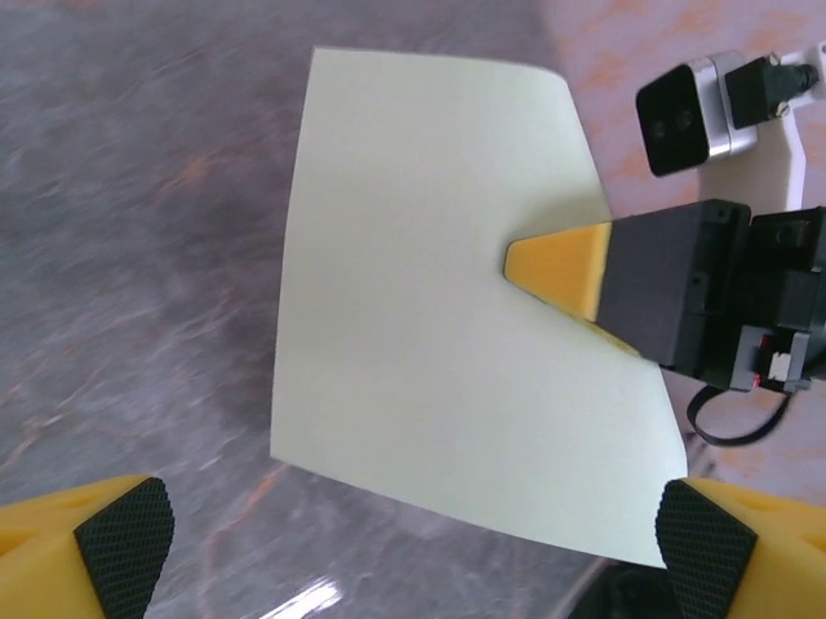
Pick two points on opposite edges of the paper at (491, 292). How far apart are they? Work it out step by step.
Actual size ≈ 18.4 cm
Opposite edges: (469, 521), (514, 66)
Apparent size = √((514 − 469)² + (521 − 66)²) = 457 px
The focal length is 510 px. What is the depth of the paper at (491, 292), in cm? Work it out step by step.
Depth = focal length × actual size / apparent size = 510 × 18.4 / 457 = 20.5 cm
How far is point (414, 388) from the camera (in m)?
0.21
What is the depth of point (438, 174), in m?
0.20
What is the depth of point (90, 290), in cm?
23.6
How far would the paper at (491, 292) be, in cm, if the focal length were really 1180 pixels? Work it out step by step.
Depth = focal length × actual size / apparent size = 1180 × 18.4 / 457 = 47.5 cm
